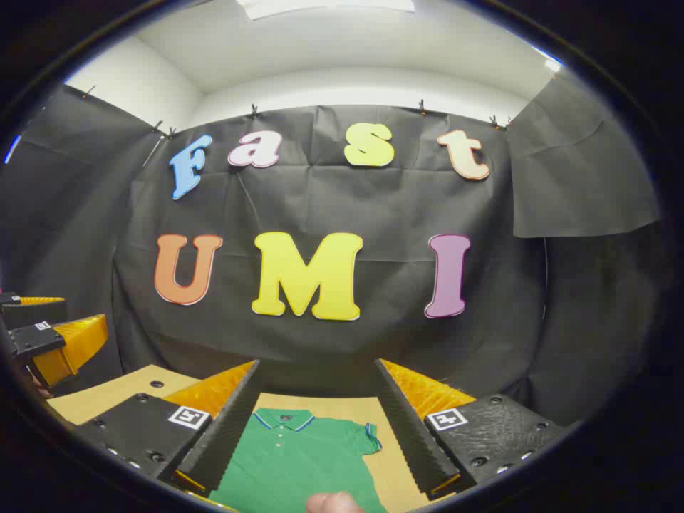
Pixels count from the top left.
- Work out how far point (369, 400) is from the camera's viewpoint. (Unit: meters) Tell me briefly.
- Its depth is about 0.675 metres.
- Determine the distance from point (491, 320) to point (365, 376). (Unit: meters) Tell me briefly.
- The distance is about 0.533 metres.
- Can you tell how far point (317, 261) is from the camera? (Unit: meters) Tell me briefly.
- Point (317, 261) sits about 0.739 metres away.
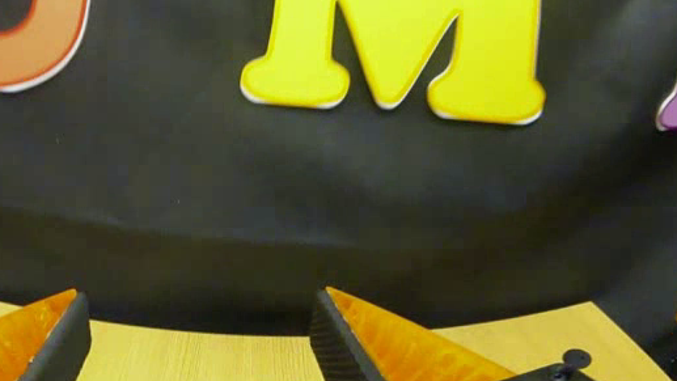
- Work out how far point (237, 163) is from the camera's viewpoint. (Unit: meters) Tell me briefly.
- Its depth is about 0.416 metres.
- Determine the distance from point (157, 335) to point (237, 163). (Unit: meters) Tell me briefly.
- The distance is about 0.286 metres.
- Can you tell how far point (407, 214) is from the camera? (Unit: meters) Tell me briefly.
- Point (407, 214) sits about 0.439 metres away.
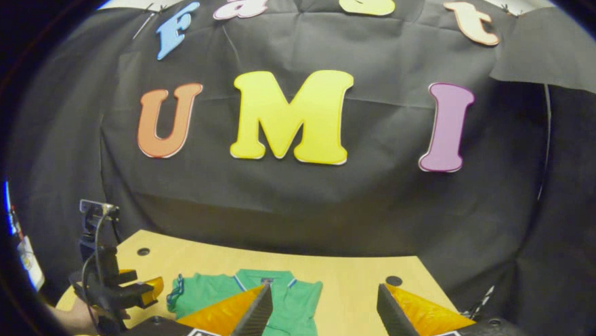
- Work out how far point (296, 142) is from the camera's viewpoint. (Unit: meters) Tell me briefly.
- Its depth is about 0.621 metres.
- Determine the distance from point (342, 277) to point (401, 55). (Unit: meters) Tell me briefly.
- The distance is about 0.817 metres.
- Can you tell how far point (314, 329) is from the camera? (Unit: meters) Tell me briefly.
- Point (314, 329) sits about 0.339 metres away.
